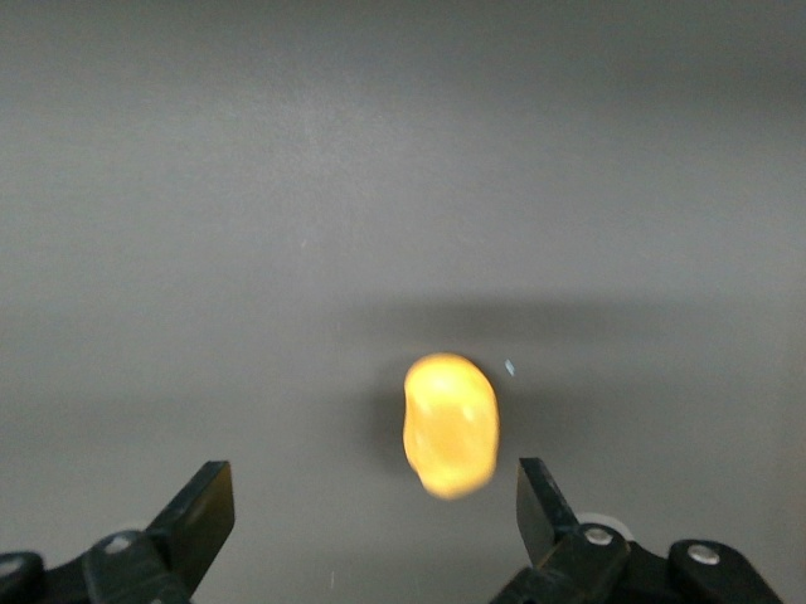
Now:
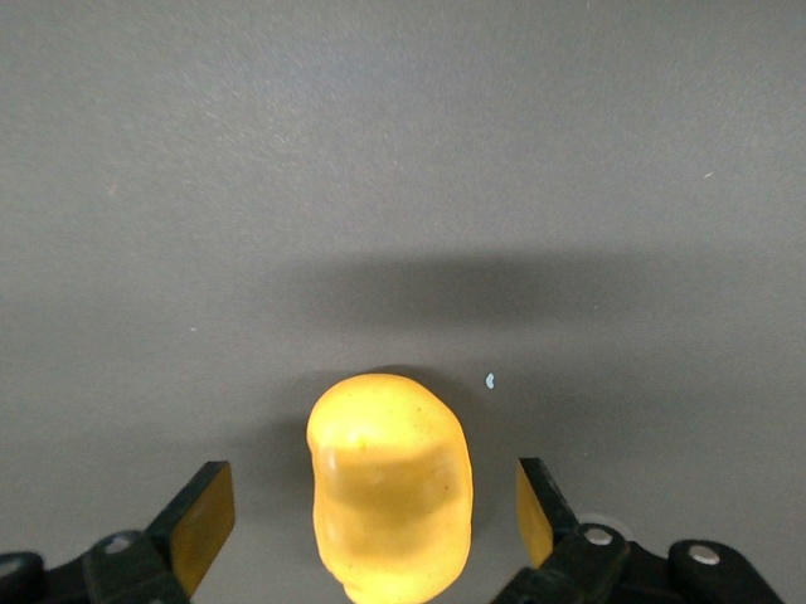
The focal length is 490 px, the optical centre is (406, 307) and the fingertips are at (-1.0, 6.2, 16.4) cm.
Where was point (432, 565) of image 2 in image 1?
[473, 465]
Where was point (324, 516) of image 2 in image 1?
[414, 431]
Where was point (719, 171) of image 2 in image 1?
[692, 246]
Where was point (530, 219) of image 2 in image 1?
[546, 272]
